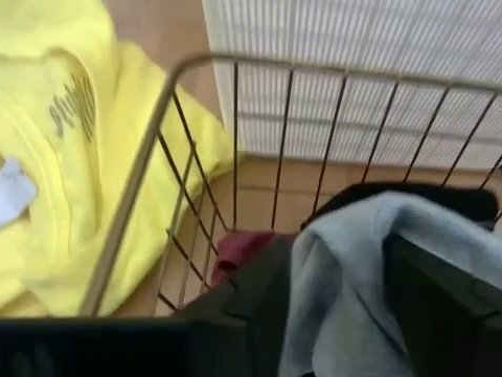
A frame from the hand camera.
As the image shows it, is the maroon cloth seen at (242, 251) left or right of the pale grey-blue cloth seen at (355, 273)? left
Would getting the maroon cloth seen at (242, 251) to the pale grey-blue cloth seen at (355, 273) involve moving it closer to the camera or farther from the camera? closer
